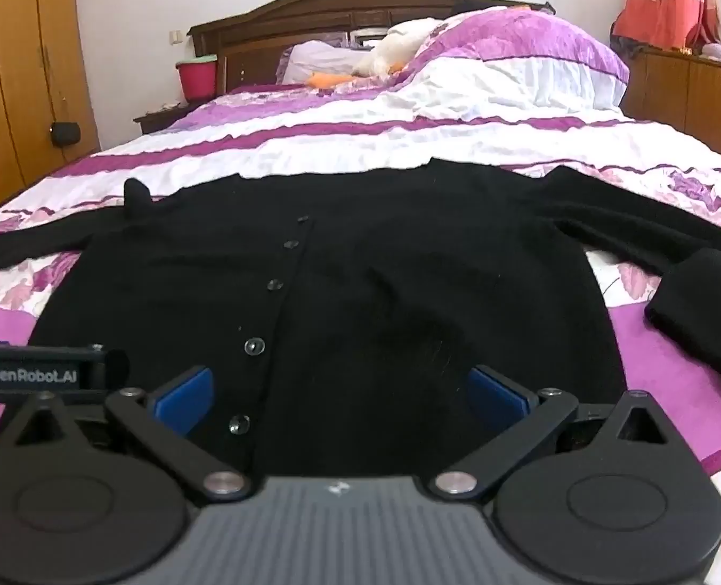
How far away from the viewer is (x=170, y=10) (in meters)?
1.842

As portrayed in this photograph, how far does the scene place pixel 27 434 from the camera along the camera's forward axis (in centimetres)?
5.8

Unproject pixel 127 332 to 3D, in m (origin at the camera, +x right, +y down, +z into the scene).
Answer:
(-0.171, 0.031, 0.256)

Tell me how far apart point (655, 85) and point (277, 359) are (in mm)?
2415

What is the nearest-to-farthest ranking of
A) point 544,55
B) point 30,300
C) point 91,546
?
point 91,546
point 30,300
point 544,55

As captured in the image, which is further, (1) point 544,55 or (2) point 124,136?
(2) point 124,136

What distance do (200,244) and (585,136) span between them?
24.73 inches

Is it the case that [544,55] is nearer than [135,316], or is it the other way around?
[135,316]

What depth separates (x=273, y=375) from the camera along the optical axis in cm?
22.0

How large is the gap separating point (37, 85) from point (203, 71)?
1.155 metres

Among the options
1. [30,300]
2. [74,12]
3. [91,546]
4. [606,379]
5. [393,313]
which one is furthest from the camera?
[74,12]

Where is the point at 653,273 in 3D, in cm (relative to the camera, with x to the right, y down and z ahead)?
(23.7, -1.2, 25.6)

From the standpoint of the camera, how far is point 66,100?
1897 millimetres

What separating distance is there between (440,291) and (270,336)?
0.115 meters

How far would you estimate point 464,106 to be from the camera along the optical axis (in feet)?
2.634

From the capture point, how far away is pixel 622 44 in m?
1.677

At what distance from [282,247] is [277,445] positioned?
0.178m

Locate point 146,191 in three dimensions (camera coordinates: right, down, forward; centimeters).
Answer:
(-27.0, -12.6, 43.7)

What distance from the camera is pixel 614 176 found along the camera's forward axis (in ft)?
1.407

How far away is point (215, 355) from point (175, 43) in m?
2.627

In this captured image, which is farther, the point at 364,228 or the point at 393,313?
the point at 364,228

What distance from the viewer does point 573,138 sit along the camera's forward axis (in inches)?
22.01

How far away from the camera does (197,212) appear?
414 mm
